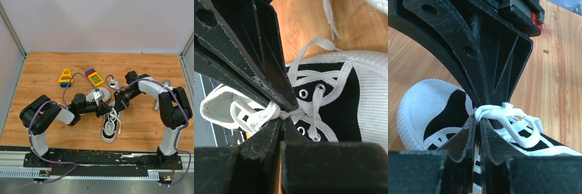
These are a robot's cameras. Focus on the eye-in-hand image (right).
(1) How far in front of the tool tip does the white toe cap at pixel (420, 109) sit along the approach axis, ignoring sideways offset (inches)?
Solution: Approximately 0.9 inches.
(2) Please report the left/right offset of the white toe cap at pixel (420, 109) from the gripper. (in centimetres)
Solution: I'd say 5.9 centimetres to the left.
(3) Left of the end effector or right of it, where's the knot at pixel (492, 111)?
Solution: right
